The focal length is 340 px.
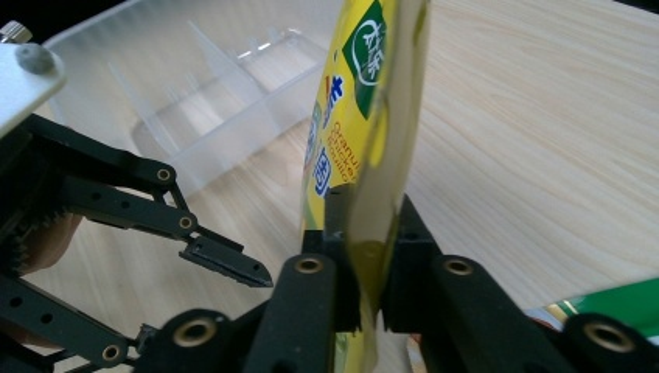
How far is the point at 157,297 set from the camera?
22.7 centimetres

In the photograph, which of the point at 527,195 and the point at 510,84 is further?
the point at 510,84

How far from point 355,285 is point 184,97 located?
12.97 inches

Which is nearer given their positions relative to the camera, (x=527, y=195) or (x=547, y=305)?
(x=547, y=305)

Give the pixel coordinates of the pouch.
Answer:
(366, 101)

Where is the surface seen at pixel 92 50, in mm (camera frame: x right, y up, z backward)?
(-194, 112, -275)

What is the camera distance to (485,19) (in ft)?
1.129

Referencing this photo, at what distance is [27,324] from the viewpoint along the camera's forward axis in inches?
4.21

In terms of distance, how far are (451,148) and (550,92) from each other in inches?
4.03

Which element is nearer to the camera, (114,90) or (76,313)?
(76,313)

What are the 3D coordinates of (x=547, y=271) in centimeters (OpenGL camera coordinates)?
(13.0, -5.0, -19.9)

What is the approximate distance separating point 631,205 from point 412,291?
0.730ft

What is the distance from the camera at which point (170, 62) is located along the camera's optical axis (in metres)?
0.320

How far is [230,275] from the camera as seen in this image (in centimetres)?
15.3

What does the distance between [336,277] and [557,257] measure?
0.636ft

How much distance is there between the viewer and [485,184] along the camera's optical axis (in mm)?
238

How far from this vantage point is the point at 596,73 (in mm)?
280

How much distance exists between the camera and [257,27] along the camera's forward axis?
0.352 meters
